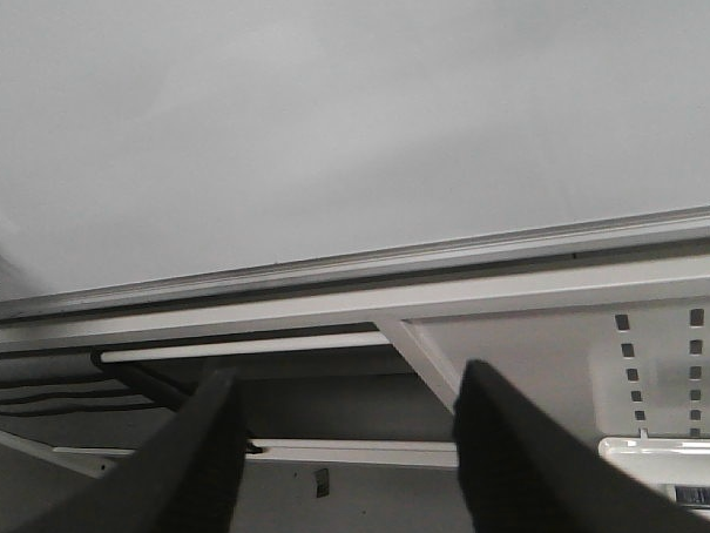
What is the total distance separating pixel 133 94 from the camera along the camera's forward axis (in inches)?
9.72

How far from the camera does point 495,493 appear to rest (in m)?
0.09

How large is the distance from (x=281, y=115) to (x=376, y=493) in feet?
3.50

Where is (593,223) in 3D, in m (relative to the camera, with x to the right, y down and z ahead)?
(0.114, -0.021, 0.276)

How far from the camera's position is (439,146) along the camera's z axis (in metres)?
0.25

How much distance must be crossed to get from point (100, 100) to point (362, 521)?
1.08m

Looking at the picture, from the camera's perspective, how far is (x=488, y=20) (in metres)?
0.20

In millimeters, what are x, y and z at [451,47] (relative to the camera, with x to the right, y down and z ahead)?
(35, -79, 206)

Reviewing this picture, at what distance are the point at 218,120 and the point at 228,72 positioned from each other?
0.03 metres

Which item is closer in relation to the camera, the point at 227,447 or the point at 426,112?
the point at 227,447

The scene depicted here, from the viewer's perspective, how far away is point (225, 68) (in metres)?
0.23

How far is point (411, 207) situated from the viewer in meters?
0.29

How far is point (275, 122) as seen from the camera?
24.9 cm

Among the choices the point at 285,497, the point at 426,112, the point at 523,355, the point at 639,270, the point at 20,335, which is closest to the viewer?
the point at 426,112

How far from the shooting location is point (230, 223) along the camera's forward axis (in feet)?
1.05

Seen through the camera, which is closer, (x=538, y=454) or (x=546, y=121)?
(x=538, y=454)

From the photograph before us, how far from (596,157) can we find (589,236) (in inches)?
1.98

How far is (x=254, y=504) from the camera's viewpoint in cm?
127.9

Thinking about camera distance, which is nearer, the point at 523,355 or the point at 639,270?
the point at 639,270

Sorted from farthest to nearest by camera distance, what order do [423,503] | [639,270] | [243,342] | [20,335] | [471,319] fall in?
1. [423,503]
2. [20,335]
3. [243,342]
4. [471,319]
5. [639,270]

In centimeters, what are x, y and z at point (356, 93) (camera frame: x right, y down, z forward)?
(0.0, -7.0, 23.0)

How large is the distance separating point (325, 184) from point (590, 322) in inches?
8.07

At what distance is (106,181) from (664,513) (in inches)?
11.71
